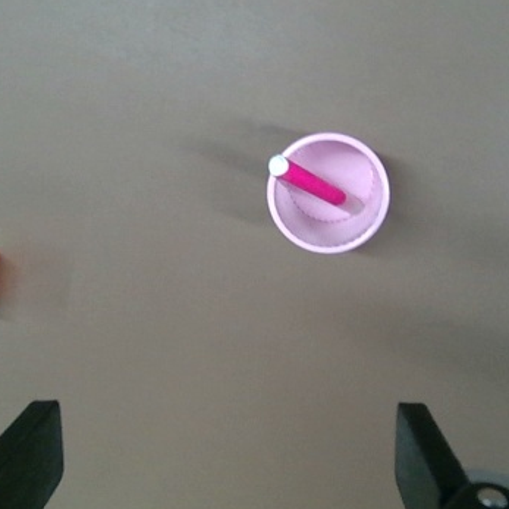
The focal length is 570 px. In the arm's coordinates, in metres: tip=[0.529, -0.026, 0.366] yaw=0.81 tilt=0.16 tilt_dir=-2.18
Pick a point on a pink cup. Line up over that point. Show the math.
Pink cup: pixel (317, 225)
Where the gripper would land: (315, 244)
Offset right in the image ≈ 0.003 m
Offset up in the image ≈ 0.021 m
Image right, in the arm's axes = (cos(yaw), sin(yaw)) = (cos(0.81), sin(0.81)) = (0.689, 0.724)
Image up, in the arm's axes = (-sin(yaw), cos(yaw)) = (-0.724, 0.689)
Move = offset right × image right + offset up × image up = 0.003 × (0.689, 0.724) + 0.021 × (-0.724, 0.689) = (-0.013, 0.017) m
Goal = tip + move = (0.529, -0.026) + (-0.013, 0.017) = (0.516, -0.009) m
Distance to move = √((-0.013)² + 0.017²) = 0.021 m
Lined up to begin with (within 0.02 m)? 0.021 ≥ 0.02, so no
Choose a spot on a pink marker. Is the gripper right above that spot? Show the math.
Pink marker: pixel (282, 166)
Where the gripper would land: (315, 244)
Offset right in the image ≈ -0.014 m
Offset up in the image ≈ 0.075 m
Image right, in the arm's axes = (cos(yaw), sin(yaw)) = (cos(0.81), sin(0.81)) = (0.689, 0.724)
Image up, in the arm's axes = (-sin(yaw), cos(yaw)) = (-0.724, 0.689)
Move = offset right × image right + offset up × image up = -0.014 × (0.689, 0.724) + 0.075 × (-0.724, 0.689) = (-0.064, 0.042) m
Goal = tip + move = (0.529, -0.026) + (-0.064, 0.042) = (0.465, 0.016) m
Distance to move = √((-0.064)² + 0.042²) = 0.077 m
Lined up (within 0.02 m)? 0.077 ≥ 0.02, so no
